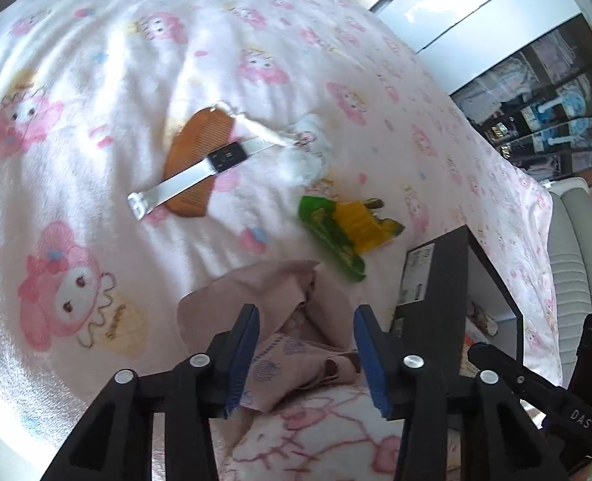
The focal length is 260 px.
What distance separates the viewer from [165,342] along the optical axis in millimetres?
161

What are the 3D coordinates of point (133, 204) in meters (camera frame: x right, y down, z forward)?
(-0.129, -0.029, 0.179)

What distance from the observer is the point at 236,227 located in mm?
231

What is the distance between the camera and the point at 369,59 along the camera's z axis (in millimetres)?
527

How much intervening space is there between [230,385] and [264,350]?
0.105 meters

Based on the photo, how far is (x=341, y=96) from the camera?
38.2 centimetres

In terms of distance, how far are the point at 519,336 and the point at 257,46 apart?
689 millimetres

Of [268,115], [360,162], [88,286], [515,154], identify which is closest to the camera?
[88,286]

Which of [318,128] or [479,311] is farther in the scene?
[479,311]

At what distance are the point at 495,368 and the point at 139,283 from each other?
0.255 metres

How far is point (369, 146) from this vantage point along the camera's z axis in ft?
1.248

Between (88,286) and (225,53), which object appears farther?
(225,53)

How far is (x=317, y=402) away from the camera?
13.6cm

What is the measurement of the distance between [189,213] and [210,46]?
0.777 feet

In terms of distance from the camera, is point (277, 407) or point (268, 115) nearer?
point (277, 407)

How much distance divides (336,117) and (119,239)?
326 millimetres

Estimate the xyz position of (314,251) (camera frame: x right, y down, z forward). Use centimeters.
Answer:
(1.9, 1.1, 26.9)

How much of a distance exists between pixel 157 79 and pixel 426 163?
0.496 metres

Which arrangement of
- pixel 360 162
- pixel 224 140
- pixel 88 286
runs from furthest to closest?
pixel 360 162, pixel 224 140, pixel 88 286

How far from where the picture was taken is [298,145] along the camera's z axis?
0.277m

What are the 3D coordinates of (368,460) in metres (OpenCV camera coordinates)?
(0.035, 0.108, 0.092)

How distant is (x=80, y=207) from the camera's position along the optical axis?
146 mm

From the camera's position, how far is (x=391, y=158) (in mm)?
408
